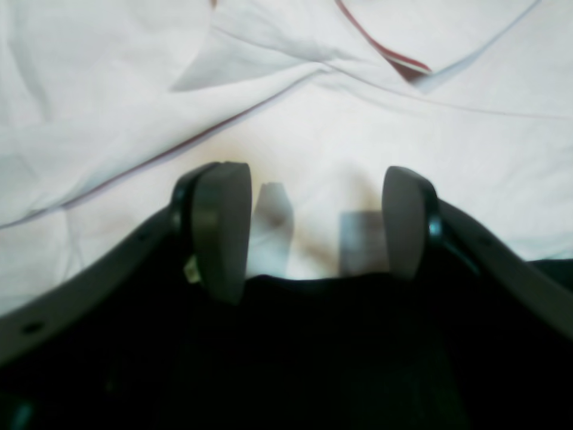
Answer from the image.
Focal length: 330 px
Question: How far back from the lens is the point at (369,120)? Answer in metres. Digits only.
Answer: 0.138

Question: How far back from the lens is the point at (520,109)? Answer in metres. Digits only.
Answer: 0.127

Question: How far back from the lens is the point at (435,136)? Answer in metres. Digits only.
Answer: 0.134

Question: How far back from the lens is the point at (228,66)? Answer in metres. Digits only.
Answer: 0.134

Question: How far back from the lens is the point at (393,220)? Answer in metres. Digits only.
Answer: 0.101

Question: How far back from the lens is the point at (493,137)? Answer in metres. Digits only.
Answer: 0.130

